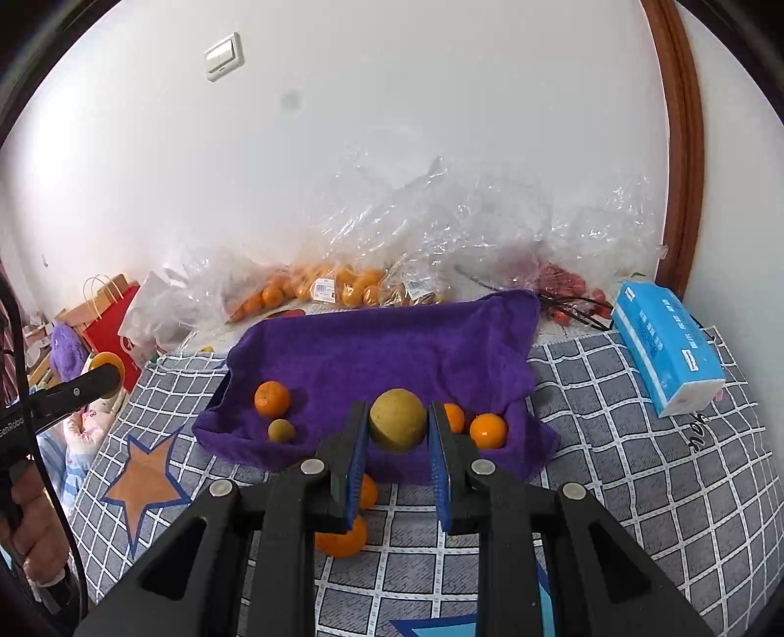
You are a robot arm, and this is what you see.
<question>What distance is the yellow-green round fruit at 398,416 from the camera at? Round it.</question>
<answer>0.10m</answer>
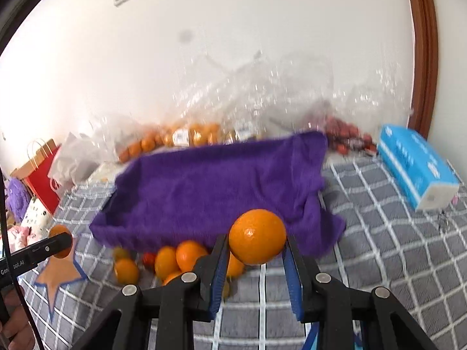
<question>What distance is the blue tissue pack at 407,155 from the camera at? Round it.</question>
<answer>0.23m</answer>
